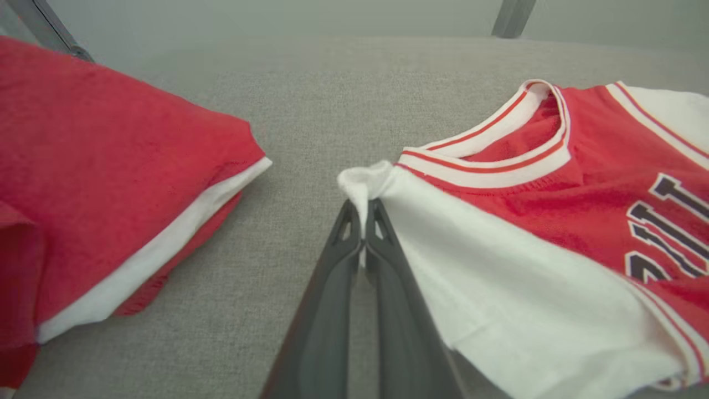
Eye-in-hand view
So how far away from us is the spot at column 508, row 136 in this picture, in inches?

Somewhere near 7.6 inches.

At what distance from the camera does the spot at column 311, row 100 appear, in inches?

I'd say 9.8 inches.

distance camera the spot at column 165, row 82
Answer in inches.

11.4 inches or so.

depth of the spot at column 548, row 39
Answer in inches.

Estimated at 24.6 inches.

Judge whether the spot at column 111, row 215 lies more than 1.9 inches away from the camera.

Yep

